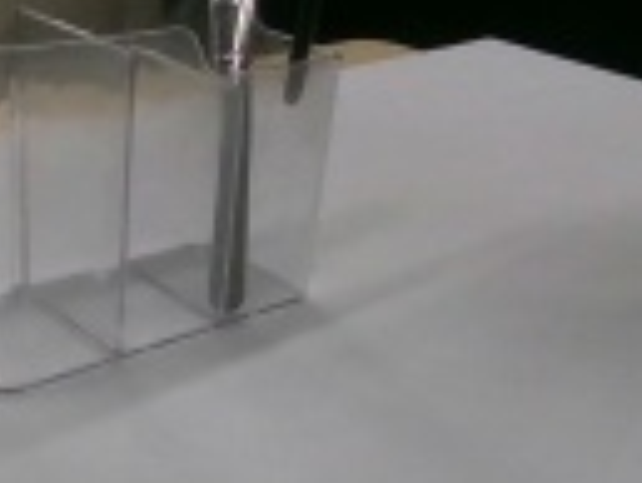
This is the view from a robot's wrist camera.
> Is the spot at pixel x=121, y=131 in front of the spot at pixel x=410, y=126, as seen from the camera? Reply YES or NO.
YES
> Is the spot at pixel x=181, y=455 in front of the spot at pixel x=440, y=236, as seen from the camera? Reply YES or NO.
YES
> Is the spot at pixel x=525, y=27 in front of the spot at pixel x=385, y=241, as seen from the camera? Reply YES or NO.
NO
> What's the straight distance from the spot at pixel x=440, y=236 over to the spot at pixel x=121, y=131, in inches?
7.4 in
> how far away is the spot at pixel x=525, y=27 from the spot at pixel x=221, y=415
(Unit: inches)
39.6 in
